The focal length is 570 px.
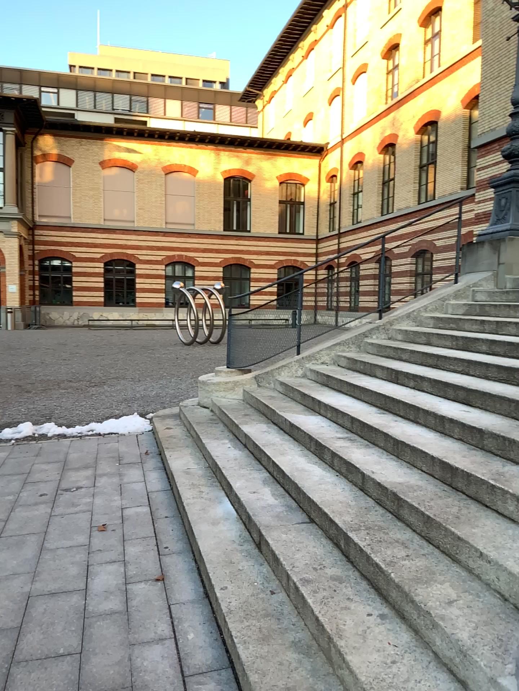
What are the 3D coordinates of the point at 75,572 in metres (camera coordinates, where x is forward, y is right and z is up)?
(3.38, -1.08, -1.38)

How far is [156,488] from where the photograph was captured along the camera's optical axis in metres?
4.71

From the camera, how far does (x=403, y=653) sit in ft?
7.00

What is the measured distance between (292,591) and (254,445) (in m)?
2.22

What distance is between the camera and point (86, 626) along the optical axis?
2828 millimetres

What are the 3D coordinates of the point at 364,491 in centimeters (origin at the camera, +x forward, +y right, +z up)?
(347, 64, -93)

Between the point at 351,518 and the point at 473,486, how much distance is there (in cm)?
65

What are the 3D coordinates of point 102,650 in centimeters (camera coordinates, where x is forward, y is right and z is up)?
(264, -72, -144)

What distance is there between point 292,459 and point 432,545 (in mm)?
1567

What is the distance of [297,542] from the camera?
10.1ft

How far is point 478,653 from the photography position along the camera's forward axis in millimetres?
1913

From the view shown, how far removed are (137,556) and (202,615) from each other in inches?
32.5

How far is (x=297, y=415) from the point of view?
4.95 m

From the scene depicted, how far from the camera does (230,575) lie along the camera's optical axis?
3.03m

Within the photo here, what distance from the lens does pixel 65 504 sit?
4.44 metres

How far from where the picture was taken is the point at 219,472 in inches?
182

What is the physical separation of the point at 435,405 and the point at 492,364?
0.71 meters
